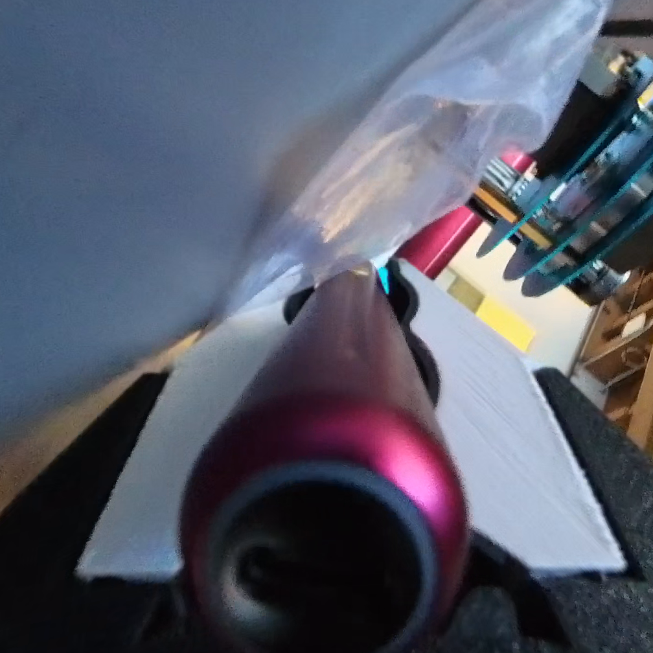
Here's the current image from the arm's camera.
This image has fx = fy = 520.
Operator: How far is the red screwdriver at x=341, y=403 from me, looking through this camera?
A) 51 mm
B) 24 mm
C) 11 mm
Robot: A
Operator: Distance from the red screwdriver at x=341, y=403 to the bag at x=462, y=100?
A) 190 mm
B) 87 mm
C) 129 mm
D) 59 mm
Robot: D
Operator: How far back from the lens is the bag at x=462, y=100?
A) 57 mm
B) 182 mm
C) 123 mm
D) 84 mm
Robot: D
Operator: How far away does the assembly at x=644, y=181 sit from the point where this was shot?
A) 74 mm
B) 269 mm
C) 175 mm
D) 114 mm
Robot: C
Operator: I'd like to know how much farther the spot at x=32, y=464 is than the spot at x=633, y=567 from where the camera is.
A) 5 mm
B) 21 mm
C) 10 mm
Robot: B
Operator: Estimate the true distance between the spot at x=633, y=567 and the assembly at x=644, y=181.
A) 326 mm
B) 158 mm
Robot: B
